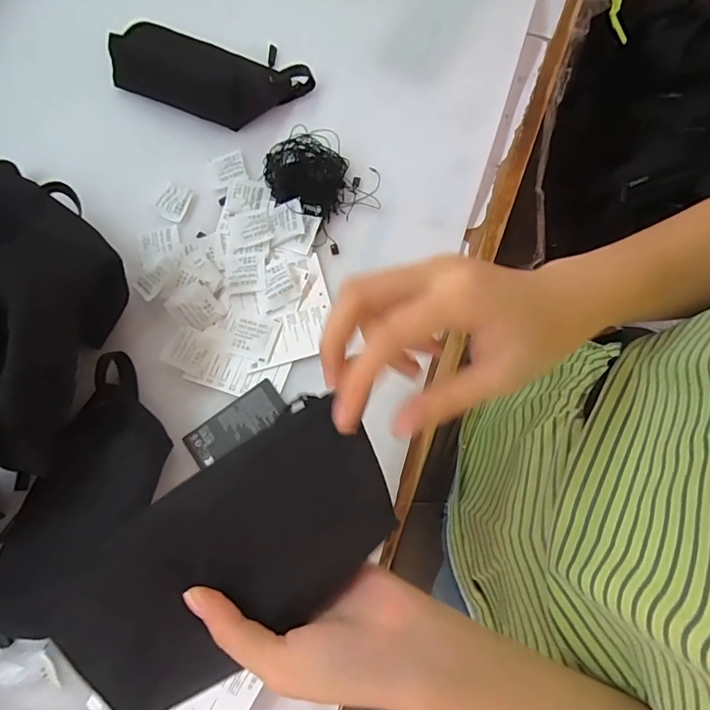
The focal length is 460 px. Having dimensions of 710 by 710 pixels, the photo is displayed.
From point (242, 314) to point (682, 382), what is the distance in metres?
0.338

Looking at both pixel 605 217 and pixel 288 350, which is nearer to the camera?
pixel 288 350

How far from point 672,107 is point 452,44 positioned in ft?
1.483

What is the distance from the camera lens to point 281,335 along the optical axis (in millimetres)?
419

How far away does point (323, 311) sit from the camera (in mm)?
428

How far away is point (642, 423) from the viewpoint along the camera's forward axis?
26.7 cm

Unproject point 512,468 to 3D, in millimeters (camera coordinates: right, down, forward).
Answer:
(123, 88, 357)

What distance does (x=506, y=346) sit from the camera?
208 millimetres

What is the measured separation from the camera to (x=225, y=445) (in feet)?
1.290

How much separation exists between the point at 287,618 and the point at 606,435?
214 mm

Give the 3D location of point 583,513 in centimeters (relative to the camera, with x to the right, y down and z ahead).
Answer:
(13.4, 9.3, 27.1)

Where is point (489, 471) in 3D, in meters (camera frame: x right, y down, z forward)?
(0.112, 0.097, 0.381)

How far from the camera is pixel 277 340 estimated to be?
41.8cm

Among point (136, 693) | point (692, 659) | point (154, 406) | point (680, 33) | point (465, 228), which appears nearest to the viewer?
point (692, 659)

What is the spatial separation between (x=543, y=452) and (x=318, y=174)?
1.075 feet

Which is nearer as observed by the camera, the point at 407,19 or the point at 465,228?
the point at 465,228

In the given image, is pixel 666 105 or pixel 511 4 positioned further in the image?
pixel 666 105

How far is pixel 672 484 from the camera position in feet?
0.794

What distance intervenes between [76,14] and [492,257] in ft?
2.122

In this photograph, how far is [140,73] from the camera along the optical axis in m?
0.475

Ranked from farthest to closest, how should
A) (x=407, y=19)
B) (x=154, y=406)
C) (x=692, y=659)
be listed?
(x=407, y=19) → (x=154, y=406) → (x=692, y=659)

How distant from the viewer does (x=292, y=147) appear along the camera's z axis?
1.467ft

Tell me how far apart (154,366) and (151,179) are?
202mm
